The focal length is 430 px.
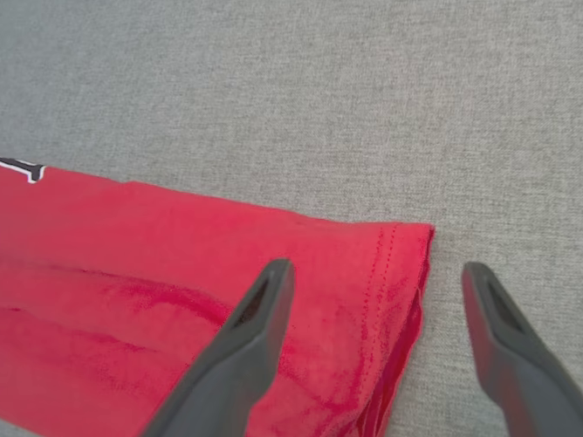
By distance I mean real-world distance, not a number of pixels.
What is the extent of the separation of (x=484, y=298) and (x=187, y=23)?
0.232 metres

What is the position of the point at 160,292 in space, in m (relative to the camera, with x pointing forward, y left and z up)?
(0.203, 0.058, -0.034)

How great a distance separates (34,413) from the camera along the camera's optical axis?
0.226m

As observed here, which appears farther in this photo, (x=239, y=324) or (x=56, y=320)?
(x=56, y=320)

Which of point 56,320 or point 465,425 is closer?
point 465,425

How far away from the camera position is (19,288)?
237mm

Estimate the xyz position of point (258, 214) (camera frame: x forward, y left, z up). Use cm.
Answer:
(18.4, 1.3, 0.2)

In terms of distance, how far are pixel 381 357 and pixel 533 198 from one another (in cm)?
8.1

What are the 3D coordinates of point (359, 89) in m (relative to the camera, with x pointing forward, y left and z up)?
(0.193, -0.030, 0.058)

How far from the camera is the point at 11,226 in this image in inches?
9.72

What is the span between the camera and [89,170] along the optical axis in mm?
252

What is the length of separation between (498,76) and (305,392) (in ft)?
0.481

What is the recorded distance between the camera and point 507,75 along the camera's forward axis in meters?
0.166

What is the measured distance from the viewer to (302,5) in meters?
0.223

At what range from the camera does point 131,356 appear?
20.6 cm

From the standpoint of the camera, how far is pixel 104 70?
0.273 m

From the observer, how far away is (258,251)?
176mm

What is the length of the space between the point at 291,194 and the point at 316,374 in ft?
0.254

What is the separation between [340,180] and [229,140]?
0.063 meters

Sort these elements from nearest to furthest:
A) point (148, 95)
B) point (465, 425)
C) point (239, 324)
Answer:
1. point (239, 324)
2. point (465, 425)
3. point (148, 95)

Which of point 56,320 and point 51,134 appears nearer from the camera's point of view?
point 56,320

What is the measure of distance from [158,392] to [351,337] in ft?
0.315

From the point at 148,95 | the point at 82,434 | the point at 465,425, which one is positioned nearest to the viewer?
the point at 465,425
